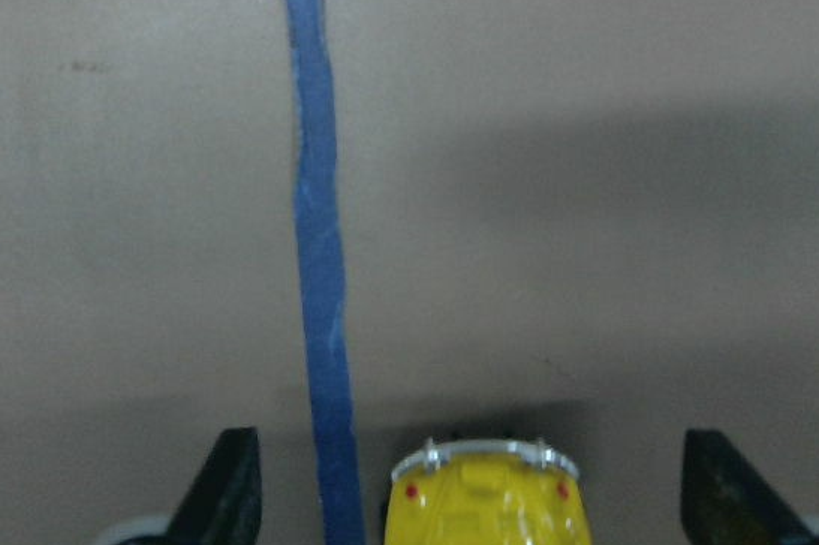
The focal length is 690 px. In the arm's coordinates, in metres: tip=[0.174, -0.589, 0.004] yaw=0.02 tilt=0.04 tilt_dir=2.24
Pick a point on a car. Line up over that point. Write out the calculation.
Car: pixel (464, 494)
Spot straight below the gripper: (465, 446)
Gap right in the picture: about -0.001 m
Gap up in the picture: about -0.006 m
Picture right, in the arm's axes = (cos(yaw), sin(yaw)) = (cos(0.02), sin(0.02)) = (1.000, 0.020)
Picture up, in the arm's axes = (-sin(yaw), cos(yaw)) = (-0.020, 1.000)
Move = gap right * picture right + gap up * picture up = -0.001 * (1.000, 0.020) + (-0.006) * (-0.020, 1.000) = (-0.001, -0.006) m
New position = tip + move = (0.174, -0.589) + (-0.001, -0.006) = (0.173, -0.595) m
Length of the move = sqrt((-0.001)^2 + (-0.006)^2) = 0.006 m
Lined up already (within 0.02 m)? 0.006 < 0.02, so yes
